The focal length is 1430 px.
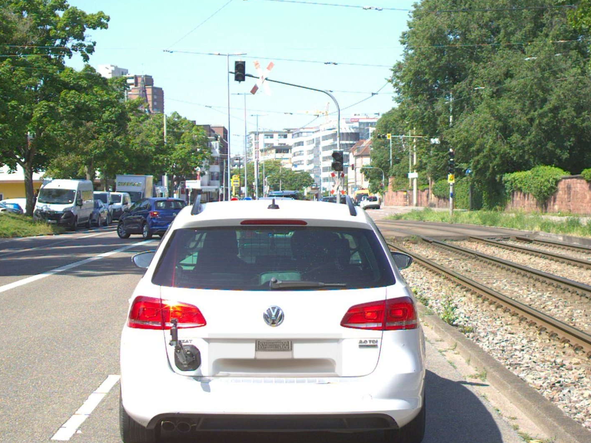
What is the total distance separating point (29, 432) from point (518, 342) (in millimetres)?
6529

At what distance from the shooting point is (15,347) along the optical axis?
44.7 feet

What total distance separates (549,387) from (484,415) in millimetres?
1366

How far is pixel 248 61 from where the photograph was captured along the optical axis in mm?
52385

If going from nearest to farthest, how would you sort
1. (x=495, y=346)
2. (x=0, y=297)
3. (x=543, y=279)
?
(x=495, y=346) < (x=0, y=297) < (x=543, y=279)

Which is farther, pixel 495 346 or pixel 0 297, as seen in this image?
pixel 0 297

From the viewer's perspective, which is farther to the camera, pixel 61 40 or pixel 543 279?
pixel 61 40

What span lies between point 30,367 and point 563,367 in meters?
4.51

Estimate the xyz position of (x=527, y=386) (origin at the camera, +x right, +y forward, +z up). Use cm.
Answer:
(170, 1045, -120)

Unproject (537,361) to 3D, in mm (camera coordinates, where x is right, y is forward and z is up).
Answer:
(2106, 12381, -1209)

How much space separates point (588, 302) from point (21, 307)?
773cm

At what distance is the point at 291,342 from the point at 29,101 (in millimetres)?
56355

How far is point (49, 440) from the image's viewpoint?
855 centimetres

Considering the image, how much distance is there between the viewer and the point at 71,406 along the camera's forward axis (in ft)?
32.4

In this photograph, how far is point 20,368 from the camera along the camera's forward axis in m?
12.0

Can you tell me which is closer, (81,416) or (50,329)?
(81,416)

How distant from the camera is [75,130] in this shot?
239ft

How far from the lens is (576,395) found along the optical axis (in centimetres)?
1044

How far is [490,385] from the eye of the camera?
11.2 metres

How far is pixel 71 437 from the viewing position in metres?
8.72

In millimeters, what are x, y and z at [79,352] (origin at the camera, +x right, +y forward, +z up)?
(-2012, 13284, -1208)

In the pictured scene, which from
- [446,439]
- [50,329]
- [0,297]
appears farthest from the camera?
[0,297]

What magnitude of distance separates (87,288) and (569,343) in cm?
960
